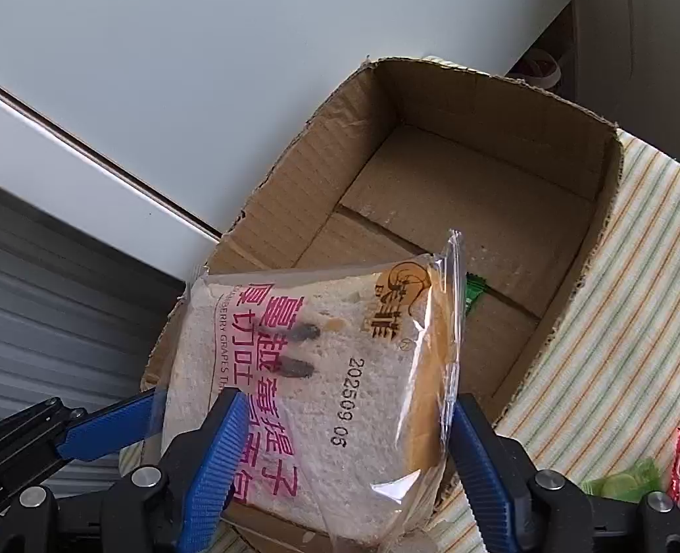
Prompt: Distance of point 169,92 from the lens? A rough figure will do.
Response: About 19 cm

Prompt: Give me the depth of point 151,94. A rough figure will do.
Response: About 19 cm

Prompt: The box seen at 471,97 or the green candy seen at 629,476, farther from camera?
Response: The box

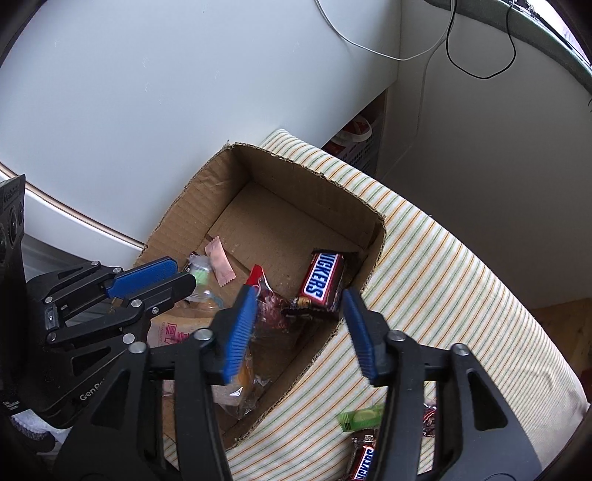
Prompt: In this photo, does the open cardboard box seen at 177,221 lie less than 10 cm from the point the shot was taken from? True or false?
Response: False

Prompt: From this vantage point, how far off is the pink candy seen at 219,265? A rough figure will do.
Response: About 20 cm

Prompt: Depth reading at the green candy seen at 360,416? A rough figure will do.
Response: About 14 cm

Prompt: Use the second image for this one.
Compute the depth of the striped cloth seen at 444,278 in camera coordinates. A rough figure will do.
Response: About 17 cm

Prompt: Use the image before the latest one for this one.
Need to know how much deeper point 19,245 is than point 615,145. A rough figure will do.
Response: About 13 cm

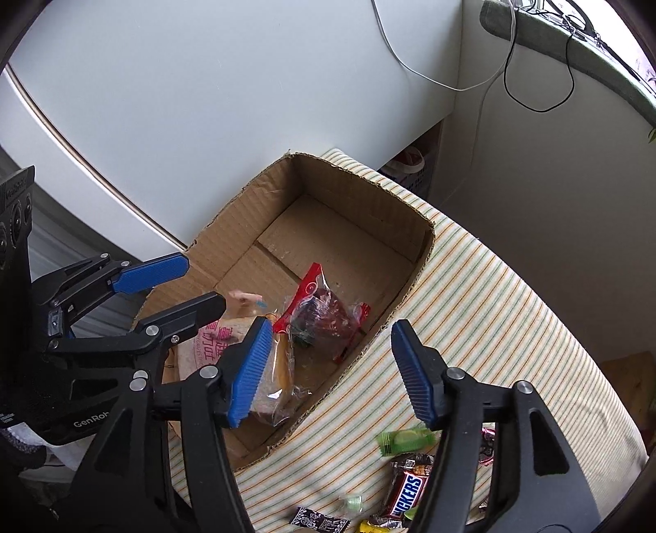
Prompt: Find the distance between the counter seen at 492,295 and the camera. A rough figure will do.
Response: About 19 cm

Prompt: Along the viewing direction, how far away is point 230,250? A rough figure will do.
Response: About 23 cm

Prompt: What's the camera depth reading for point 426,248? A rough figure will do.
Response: About 17 cm

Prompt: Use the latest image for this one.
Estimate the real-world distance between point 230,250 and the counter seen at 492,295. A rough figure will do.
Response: About 25 cm

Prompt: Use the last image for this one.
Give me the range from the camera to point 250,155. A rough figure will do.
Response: About 24 cm

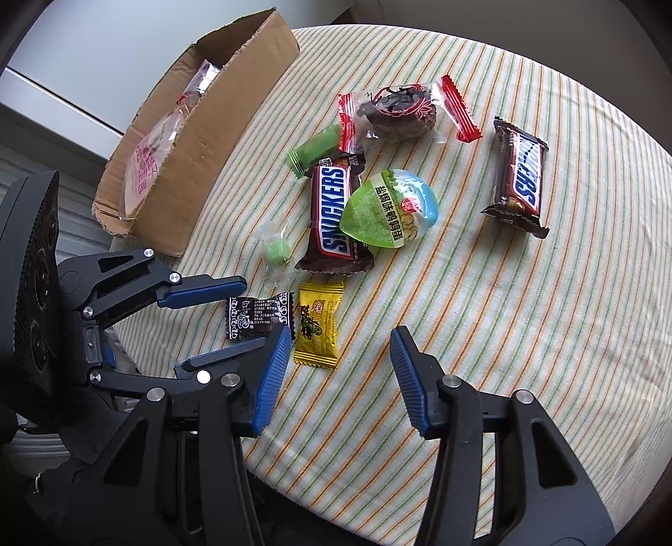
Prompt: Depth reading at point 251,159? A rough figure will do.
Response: About 17 cm

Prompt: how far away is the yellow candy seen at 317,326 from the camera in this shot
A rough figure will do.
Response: About 12 cm

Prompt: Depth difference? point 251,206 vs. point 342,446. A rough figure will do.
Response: About 5 cm

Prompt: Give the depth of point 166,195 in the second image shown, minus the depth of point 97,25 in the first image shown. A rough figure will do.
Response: 7 cm

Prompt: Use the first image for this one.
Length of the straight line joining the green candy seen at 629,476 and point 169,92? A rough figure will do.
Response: About 31 cm

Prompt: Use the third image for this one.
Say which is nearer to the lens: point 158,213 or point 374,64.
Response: Point 158,213

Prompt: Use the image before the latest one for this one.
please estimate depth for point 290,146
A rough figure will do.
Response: About 27 cm

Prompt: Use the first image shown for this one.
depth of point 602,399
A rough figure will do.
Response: About 16 cm

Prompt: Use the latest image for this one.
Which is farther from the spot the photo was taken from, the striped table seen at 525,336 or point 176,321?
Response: Point 176,321

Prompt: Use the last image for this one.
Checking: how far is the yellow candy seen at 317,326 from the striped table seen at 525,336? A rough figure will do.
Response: About 10 cm

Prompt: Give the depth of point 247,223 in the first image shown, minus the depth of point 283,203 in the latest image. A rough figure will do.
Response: 8 cm

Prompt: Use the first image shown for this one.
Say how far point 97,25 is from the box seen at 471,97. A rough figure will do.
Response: About 20 cm

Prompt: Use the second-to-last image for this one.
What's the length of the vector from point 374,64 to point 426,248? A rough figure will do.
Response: About 26 cm

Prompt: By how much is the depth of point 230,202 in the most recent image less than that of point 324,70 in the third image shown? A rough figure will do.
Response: 5 cm

